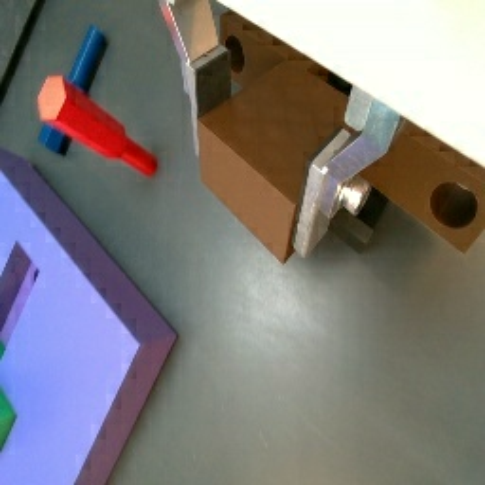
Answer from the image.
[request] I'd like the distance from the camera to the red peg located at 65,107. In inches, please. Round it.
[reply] Maybe 7 in.
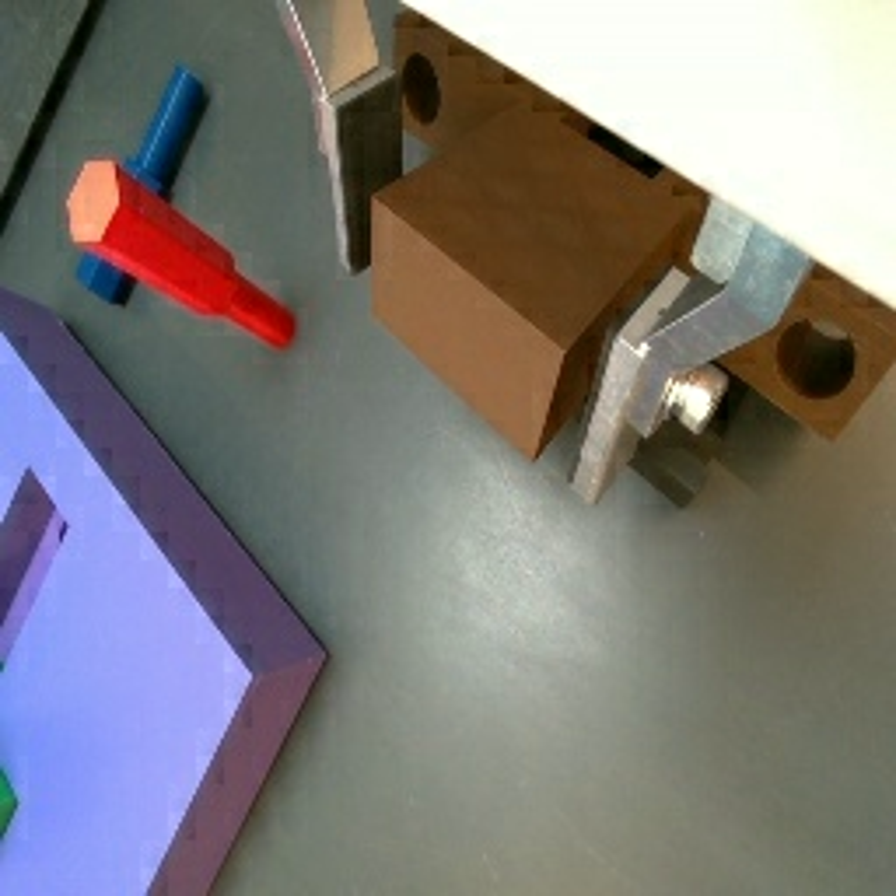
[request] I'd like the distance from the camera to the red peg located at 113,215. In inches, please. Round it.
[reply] Maybe 7 in.
